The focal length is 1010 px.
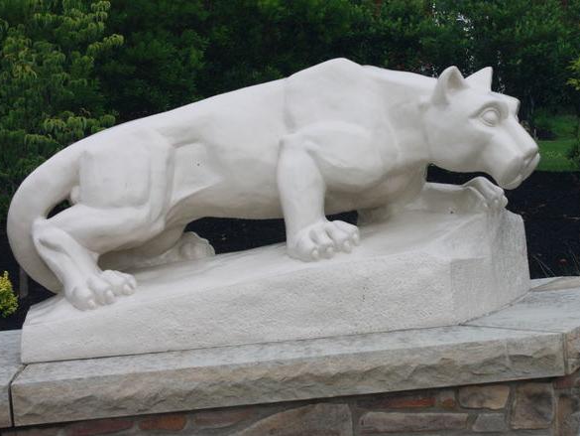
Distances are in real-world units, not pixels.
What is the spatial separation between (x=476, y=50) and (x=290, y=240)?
267 inches

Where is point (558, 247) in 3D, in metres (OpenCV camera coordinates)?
(2.50, 0.28, 9.35)

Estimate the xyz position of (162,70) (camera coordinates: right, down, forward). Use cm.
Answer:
(-122, -141, 971)

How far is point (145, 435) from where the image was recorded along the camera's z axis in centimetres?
450

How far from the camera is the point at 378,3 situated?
41.2 feet

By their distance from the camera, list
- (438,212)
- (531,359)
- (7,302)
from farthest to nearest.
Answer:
(7,302), (438,212), (531,359)

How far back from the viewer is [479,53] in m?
11.0

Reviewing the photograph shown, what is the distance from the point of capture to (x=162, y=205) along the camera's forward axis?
498cm

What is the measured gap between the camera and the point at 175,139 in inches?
199

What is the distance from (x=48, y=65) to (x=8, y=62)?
40 cm

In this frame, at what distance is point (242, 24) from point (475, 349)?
21.8ft

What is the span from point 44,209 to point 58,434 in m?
1.17

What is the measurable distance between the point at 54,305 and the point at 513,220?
2415 mm

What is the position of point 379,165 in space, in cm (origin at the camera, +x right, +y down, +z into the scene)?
(43, -26, 490)

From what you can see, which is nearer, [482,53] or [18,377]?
[18,377]

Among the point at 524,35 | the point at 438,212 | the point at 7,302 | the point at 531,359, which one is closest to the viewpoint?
the point at 531,359

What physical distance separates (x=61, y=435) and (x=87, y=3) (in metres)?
5.72

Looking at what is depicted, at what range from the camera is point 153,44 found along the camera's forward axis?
9.52 metres

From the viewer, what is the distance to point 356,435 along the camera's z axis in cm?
451

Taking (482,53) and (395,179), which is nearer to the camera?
(395,179)

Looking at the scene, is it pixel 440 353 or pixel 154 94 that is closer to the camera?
pixel 440 353

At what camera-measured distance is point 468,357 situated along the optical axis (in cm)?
435

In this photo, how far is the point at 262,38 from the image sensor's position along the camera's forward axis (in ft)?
34.2
